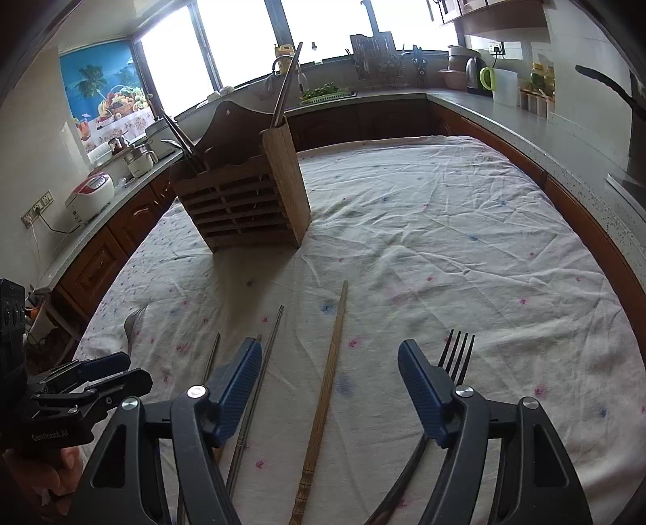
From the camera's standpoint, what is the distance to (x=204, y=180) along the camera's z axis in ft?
0.786

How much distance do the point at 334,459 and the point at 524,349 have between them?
0.159 metres

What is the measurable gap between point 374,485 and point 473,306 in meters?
0.155

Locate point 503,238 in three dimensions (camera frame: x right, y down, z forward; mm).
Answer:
(193, -41, 222)

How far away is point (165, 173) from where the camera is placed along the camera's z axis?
110.6cm

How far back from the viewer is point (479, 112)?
0.489 meters

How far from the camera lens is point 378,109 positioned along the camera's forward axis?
38.98 inches

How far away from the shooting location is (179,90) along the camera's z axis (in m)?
1.453

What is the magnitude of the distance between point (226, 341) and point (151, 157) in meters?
1.606

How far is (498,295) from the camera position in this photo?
0.180 m

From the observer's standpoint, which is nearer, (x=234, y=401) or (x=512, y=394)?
(x=234, y=401)

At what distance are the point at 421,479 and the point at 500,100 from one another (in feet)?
3.790

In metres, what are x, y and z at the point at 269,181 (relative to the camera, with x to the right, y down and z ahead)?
(-0.058, -0.094, 0.229)

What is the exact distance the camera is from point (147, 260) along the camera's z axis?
1.223 ft

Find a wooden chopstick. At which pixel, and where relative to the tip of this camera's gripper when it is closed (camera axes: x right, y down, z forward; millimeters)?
(326, 383), offset (-2, 41, 39)

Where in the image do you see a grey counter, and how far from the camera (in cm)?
(504, 117), 44.0 cm

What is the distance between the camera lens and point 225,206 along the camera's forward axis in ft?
0.863

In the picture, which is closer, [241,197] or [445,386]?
[445,386]

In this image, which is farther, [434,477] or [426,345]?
[426,345]
